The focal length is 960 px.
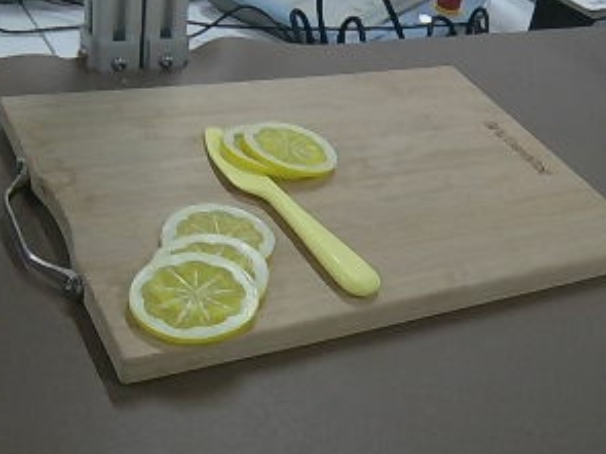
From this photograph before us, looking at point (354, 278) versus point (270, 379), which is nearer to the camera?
point (270, 379)

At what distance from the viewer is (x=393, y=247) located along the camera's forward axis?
0.519 meters

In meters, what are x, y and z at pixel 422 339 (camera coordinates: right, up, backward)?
(0.061, -0.058, -0.484)

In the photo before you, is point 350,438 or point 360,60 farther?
point 360,60

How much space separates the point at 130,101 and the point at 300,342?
22.3cm

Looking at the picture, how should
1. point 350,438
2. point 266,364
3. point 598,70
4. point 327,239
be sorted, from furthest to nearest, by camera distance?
point 598,70
point 327,239
point 266,364
point 350,438

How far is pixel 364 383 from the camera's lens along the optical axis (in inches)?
17.78

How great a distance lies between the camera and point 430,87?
0.690m

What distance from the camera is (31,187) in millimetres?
542

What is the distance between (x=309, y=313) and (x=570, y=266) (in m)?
0.165

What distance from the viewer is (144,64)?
26.24 inches

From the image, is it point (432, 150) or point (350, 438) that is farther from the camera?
point (432, 150)

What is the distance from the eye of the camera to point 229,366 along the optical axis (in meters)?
0.450

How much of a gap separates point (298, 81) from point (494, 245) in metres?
0.205

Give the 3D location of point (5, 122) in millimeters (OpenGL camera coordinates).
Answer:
(-170, 60, -576)

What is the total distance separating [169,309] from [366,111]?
0.255 metres

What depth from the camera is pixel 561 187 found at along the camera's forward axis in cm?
59.9

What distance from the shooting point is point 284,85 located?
0.658 meters

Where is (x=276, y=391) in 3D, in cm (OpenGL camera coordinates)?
(-1.2, -7.6, -44.1)

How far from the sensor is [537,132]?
693mm

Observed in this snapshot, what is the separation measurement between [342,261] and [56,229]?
0.500 ft

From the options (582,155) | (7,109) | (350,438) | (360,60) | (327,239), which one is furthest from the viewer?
(360,60)

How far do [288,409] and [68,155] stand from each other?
20.9 cm
